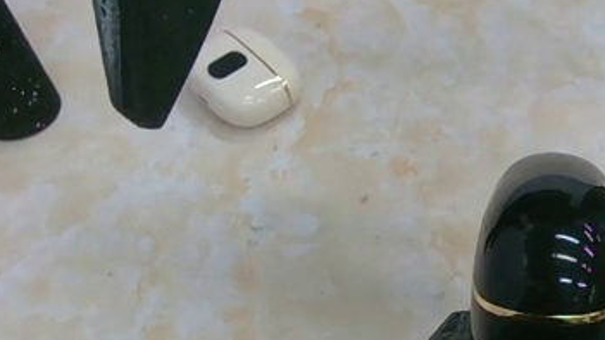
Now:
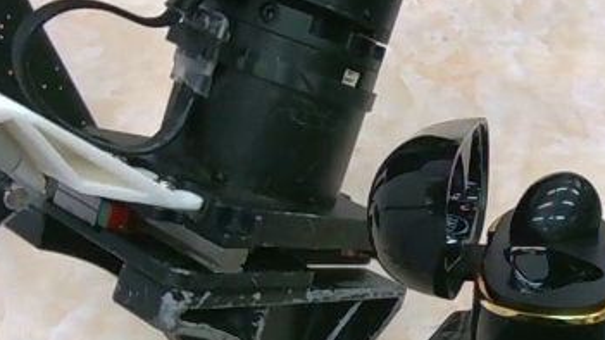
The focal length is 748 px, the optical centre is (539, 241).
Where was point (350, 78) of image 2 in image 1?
moved
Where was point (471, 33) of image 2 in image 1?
out of view
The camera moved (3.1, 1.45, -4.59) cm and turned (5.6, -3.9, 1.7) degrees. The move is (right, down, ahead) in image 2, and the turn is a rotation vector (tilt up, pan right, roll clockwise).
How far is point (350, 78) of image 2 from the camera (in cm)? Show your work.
Match in image 1: it moved, so can't triangulate
Depth by eye: about 21.9 cm
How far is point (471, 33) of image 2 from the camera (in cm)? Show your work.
Match in image 1: out of view, so can't triangulate
Depth by eye: about 51.6 cm
